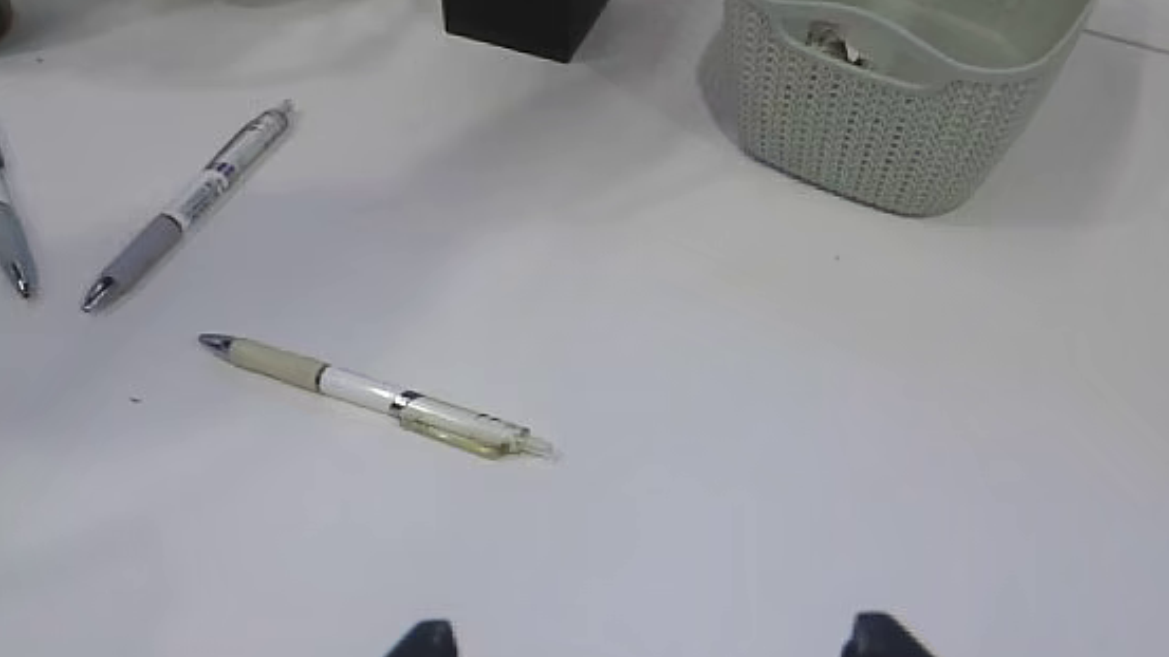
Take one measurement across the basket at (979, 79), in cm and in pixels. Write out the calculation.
Real size ≈ 13.6 cm
Opposite edges: (736, 88), (1047, 88)
Apparent size = 1047 − 736 = 311 px
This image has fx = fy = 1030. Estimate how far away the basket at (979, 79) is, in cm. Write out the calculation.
Depth = focal length × real size ÷ apparent size = 1030 × 13.6 ÷ 311 = 45.0 cm
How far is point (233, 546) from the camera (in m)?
0.370
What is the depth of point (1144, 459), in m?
0.423
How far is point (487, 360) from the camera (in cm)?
42.9
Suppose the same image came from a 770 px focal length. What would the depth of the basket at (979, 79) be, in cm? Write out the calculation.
Depth = focal length × real size ÷ apparent size = 770 × 13.6 ÷ 311 = 33.7 cm
